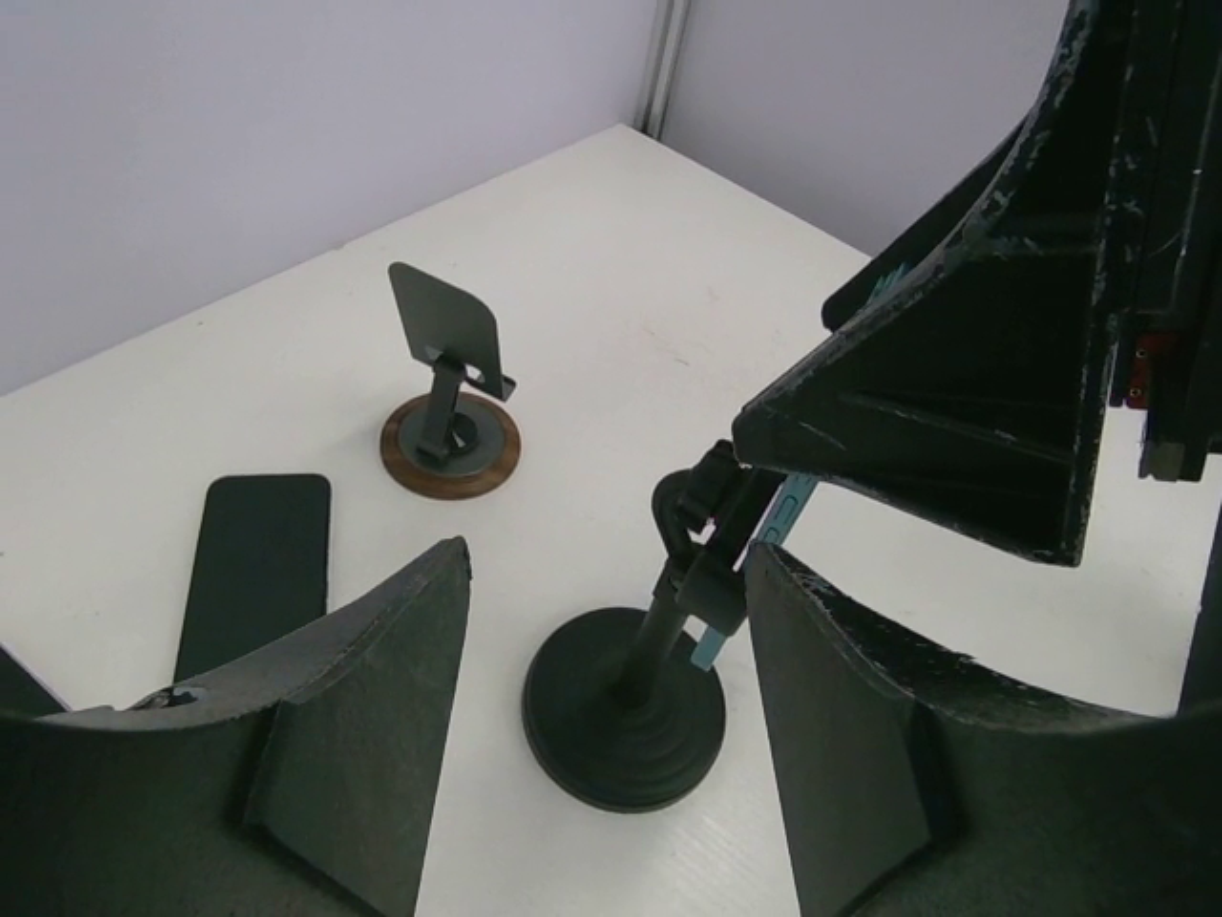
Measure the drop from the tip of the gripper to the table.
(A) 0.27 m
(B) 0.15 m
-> (A) 0.27 m
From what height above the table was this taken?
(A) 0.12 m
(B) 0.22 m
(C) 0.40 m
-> (C) 0.40 m
